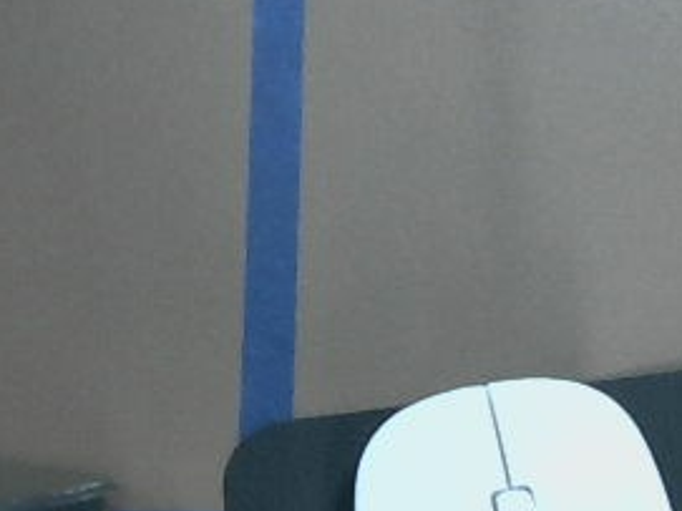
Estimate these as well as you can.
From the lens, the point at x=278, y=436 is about 23 centimetres away.
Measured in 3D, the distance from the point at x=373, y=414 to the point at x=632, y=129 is 8 centimetres.
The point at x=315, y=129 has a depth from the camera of 24 centimetres.
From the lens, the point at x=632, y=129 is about 23 centimetres away.
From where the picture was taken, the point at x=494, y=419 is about 21 centimetres away.
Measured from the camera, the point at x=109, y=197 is 23 centimetres away.
